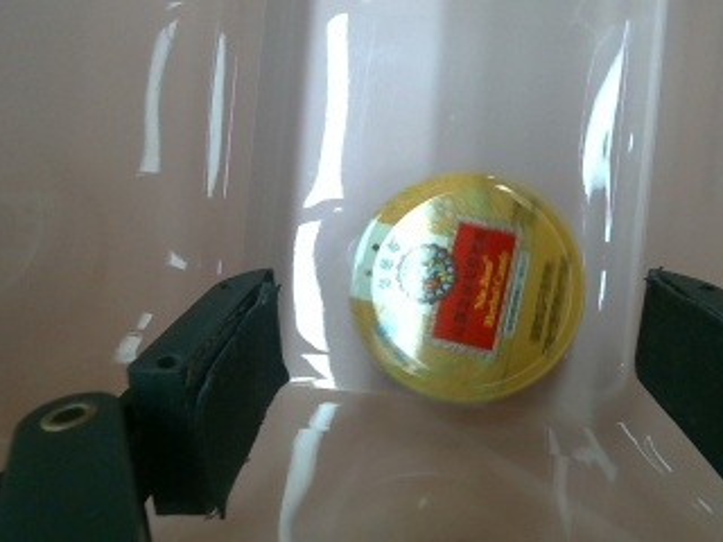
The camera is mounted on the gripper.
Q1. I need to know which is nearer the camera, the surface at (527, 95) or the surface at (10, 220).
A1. surface at (527, 95)

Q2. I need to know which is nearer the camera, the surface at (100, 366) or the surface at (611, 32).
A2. surface at (611, 32)

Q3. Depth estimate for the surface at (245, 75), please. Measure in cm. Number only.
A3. 18.3

